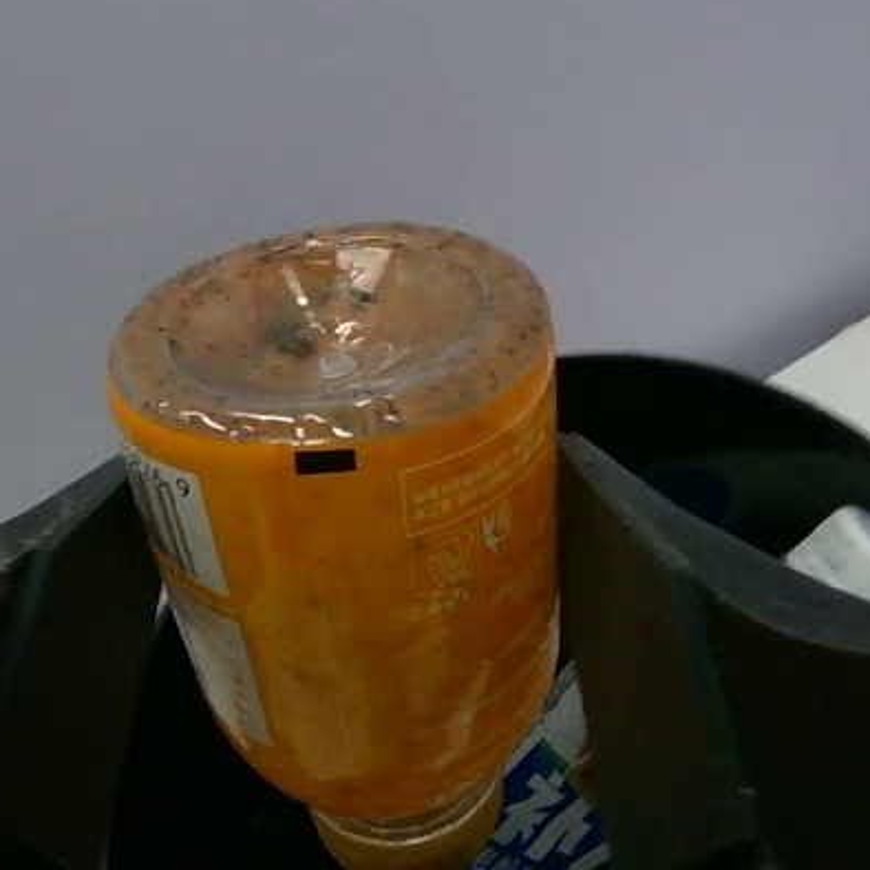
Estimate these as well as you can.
How far is the orange bottle seen at (x=345, y=520) from where the fingertips are, in inches?
roughly 1.7 in

Find the bin. Give the pixel, then the depth in inches.
(x=743, y=405), 9.6 in

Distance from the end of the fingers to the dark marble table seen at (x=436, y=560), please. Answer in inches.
I don't see any dark marble table in this image.

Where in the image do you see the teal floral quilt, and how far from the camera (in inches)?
I can't tell, because I don't see any teal floral quilt.

